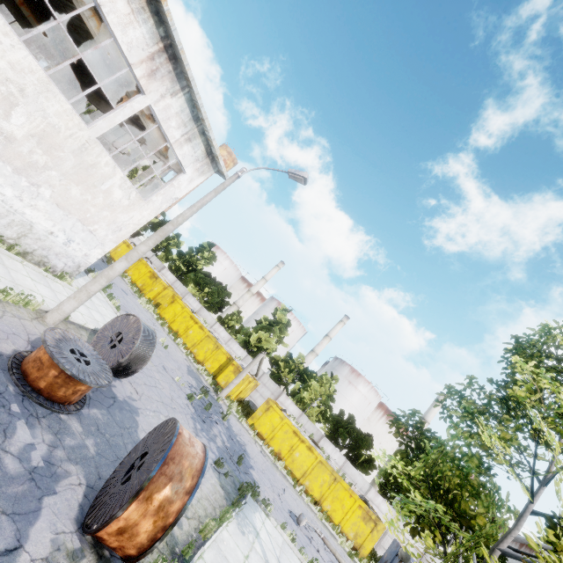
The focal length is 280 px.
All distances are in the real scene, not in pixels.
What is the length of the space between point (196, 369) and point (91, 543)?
18992 mm

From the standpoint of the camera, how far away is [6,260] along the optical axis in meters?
10.4

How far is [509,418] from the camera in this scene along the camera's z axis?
7008 mm

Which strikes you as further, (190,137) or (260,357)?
(260,357)

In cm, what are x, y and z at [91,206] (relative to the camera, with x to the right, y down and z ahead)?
(-843, -335, 1252)

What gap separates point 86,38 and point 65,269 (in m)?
15.7

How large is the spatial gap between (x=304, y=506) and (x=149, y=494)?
1748 centimetres

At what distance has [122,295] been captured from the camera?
22219 millimetres

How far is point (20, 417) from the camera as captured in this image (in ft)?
18.3

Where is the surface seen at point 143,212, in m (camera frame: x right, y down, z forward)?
(-7.13, -3.58, 14.58)

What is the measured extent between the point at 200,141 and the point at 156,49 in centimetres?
409

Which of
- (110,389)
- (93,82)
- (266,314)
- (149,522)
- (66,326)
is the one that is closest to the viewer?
(149,522)

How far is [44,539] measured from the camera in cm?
424

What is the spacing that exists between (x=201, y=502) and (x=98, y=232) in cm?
1212

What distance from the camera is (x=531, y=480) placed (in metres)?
6.41

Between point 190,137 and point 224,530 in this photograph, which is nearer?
point 224,530

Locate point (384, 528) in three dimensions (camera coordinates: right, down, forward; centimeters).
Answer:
(703, 1678, 1914)

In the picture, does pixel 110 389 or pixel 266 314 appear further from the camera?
pixel 266 314

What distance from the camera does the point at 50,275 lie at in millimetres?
12383

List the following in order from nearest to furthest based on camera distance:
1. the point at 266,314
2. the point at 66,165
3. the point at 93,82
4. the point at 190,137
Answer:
1. the point at 66,165
2. the point at 190,137
3. the point at 93,82
4. the point at 266,314

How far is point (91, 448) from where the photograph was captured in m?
6.50

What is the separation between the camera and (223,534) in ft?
26.8

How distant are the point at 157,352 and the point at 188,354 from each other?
6727 mm
